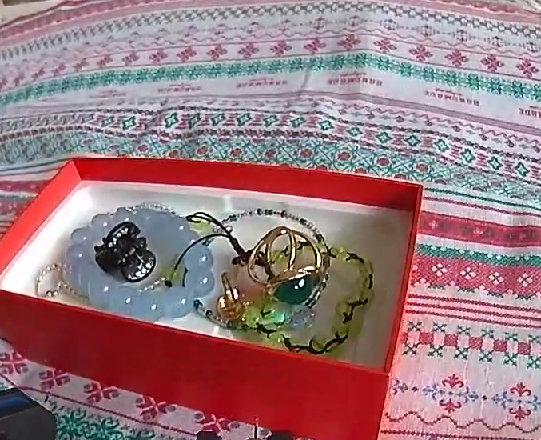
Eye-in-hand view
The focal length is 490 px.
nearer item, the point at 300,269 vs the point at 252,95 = point at 300,269
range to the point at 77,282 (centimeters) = 20.1
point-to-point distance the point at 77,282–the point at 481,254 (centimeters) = 19.4
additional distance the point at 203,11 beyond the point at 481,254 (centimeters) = 22.3
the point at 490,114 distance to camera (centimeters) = 32.5
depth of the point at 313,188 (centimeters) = 21.6
